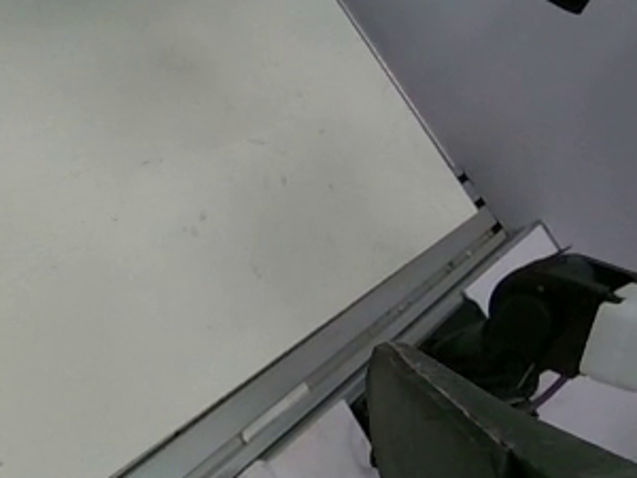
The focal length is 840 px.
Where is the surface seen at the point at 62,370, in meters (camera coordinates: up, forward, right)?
(-0.072, 0.436, -0.138)

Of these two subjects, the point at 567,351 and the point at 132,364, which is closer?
the point at 132,364

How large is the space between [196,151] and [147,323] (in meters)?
0.15

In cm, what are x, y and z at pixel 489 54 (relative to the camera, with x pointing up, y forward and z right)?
(17.8, 85.1, 16.1)

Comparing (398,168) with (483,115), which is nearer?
(398,168)

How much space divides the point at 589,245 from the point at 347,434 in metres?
0.41

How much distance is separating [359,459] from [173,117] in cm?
26.8

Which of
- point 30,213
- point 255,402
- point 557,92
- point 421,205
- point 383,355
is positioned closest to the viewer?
point 383,355

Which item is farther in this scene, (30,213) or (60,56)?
(60,56)

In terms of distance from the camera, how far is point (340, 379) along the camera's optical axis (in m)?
0.59

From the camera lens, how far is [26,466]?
0.40 m

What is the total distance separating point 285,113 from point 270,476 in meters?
0.31

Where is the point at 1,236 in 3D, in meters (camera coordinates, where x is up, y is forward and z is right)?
(0.001, 0.445, -0.177)

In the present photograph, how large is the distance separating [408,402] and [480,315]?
0.61m

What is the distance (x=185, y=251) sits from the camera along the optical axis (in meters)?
0.54

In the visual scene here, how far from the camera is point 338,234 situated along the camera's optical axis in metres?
0.66

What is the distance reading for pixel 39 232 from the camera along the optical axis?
0.47 metres

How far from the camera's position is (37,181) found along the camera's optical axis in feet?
1.57

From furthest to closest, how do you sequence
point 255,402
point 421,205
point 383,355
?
point 421,205, point 255,402, point 383,355

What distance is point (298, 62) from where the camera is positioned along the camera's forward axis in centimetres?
73.5

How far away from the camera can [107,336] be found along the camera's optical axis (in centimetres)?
46.6

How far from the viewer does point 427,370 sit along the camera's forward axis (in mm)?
127

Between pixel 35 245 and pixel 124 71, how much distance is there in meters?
0.17
